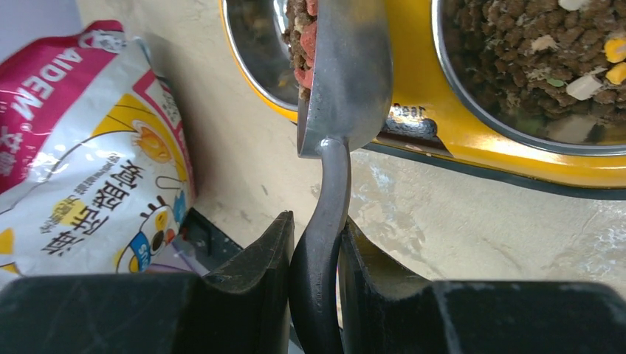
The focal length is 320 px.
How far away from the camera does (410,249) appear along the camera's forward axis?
296mm

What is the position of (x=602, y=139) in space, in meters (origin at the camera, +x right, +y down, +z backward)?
(0.131, -0.020, -0.146)

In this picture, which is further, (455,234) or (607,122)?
(455,234)

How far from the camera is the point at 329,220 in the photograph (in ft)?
0.392

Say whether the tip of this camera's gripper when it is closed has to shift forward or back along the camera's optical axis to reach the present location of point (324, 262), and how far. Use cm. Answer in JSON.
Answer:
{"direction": "back", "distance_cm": 3.7}

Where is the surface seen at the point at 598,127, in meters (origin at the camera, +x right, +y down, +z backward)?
(0.136, -0.026, -0.154)

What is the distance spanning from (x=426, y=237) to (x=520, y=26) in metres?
0.174

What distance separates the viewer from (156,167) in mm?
338

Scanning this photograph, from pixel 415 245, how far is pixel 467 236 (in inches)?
1.95

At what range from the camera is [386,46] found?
0.453ft

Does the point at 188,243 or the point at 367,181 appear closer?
the point at 367,181

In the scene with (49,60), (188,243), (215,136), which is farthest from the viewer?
(188,243)

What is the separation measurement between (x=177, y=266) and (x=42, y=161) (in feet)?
1.505

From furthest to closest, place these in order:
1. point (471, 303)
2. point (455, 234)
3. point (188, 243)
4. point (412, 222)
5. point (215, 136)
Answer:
1. point (188, 243)
2. point (215, 136)
3. point (412, 222)
4. point (455, 234)
5. point (471, 303)

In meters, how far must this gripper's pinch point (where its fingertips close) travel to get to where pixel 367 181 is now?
0.155

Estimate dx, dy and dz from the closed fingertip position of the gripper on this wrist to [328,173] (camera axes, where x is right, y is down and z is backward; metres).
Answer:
(0.006, -0.029, 0.018)

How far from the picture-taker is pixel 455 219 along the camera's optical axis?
0.836ft

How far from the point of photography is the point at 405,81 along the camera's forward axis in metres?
0.187

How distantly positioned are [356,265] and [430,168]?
18.3 cm

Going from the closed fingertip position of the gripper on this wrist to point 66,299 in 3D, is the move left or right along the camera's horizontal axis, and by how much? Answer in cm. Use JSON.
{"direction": "left", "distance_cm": 2.4}

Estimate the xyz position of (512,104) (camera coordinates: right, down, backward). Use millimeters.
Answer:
(106, -42, -174)

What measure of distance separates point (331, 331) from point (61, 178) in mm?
323

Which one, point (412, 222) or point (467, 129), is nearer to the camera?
point (467, 129)

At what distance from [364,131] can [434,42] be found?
68 millimetres

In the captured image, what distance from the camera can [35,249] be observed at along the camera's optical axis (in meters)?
0.277

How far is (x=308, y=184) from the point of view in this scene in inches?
13.58

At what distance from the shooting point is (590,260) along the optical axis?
8.16 inches
